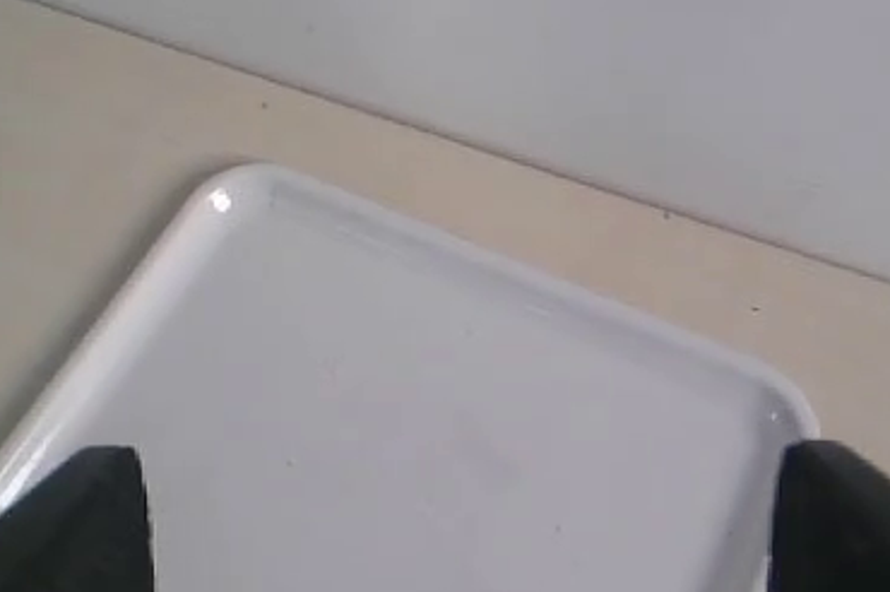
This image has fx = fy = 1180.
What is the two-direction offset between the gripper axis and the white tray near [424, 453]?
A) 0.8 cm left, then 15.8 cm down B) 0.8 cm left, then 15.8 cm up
A
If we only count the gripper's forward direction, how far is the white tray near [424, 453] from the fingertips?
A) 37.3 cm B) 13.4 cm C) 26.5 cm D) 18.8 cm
C
